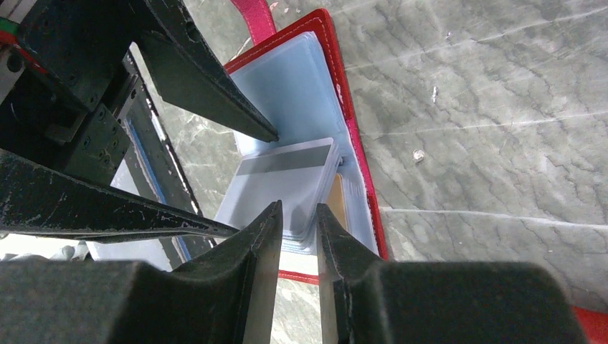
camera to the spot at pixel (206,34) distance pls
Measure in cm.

From the viewpoint of this photo, the spot at pixel (206,34) is 23.1 centimeters away.

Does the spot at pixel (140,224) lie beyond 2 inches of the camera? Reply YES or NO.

YES

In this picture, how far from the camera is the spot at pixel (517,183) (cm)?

The spot at pixel (517,183) has a depth from the camera of 12.6 centimeters.

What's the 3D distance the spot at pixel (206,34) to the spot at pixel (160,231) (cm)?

The vector from the spot at pixel (206,34) to the spot at pixel (160,231) has a length of 16.0 centimeters.

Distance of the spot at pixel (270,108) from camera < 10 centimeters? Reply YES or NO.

NO

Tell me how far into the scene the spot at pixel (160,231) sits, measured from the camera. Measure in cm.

Seen from the camera, the spot at pixel (160,231) lies at a depth of 13.7 centimeters.

